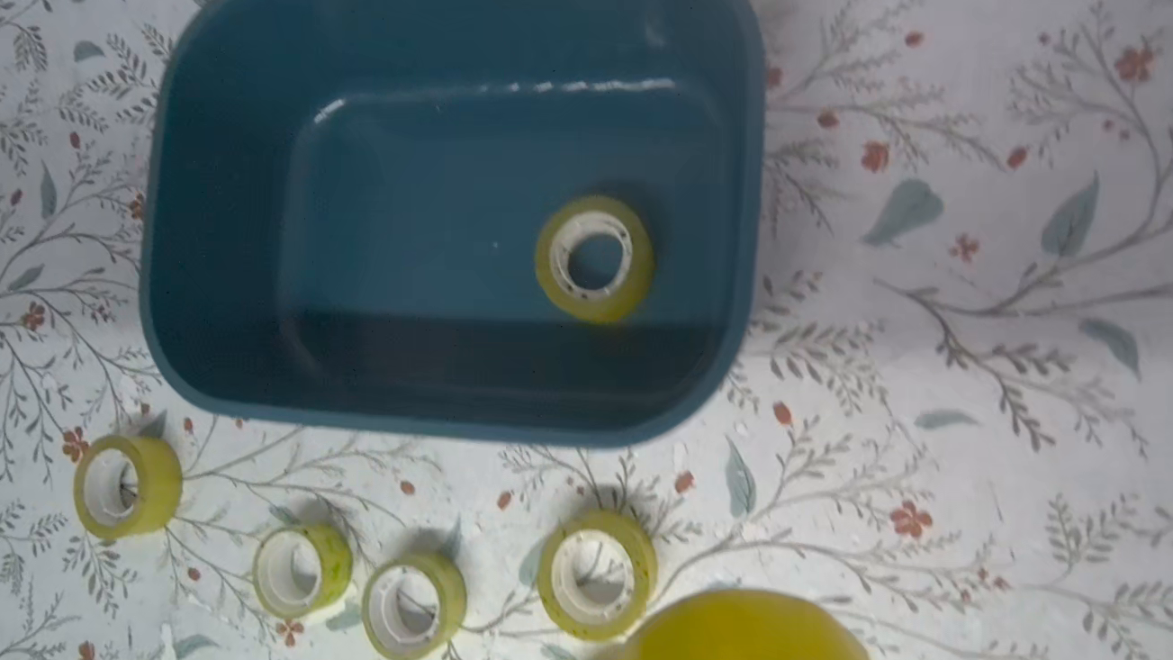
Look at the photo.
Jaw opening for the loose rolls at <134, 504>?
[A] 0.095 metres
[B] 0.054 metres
B
